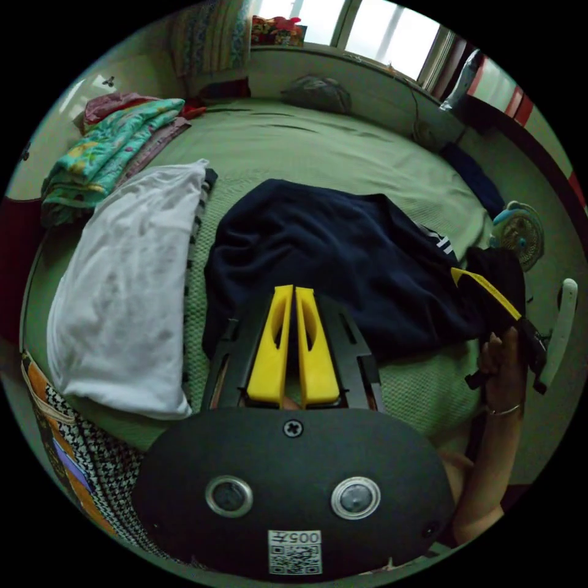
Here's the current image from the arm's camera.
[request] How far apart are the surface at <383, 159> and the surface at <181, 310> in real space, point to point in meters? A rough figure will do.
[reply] about 0.63 meters
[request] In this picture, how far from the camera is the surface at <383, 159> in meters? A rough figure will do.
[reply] about 0.38 meters
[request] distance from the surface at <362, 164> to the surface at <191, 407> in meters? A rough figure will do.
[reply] about 0.56 meters
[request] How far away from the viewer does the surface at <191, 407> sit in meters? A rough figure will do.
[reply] about 0.15 meters
